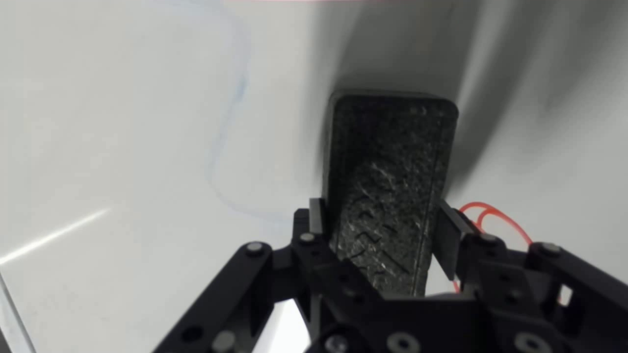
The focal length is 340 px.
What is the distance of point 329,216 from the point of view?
0.150 m

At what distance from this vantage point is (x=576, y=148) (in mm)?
159

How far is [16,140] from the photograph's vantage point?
0.650ft

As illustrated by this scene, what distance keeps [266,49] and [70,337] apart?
0.821 feet

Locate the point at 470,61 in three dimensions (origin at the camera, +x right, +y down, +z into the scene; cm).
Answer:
(7.5, -5.3, 15.5)

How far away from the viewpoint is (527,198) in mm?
170

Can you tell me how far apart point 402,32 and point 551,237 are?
0.129 meters

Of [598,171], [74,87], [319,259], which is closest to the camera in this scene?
[319,259]

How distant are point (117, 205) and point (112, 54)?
88 mm

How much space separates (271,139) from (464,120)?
9.8 centimetres

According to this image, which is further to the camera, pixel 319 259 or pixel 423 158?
pixel 423 158

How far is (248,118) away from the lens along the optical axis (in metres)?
0.179

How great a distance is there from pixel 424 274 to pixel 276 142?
0.324 feet

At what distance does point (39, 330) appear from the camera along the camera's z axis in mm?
247

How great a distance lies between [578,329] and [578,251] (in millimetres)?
90

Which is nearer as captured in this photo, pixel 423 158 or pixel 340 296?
pixel 340 296

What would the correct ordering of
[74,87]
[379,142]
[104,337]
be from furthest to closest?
[104,337]
[74,87]
[379,142]

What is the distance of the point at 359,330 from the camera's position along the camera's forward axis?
77mm

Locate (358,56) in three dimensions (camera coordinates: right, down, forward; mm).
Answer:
(24, -58, 162)

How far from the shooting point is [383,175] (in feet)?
0.473

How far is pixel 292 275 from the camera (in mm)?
120

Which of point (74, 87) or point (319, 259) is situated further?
point (74, 87)

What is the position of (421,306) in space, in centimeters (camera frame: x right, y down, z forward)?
(3.0, 3.5, 9.1)
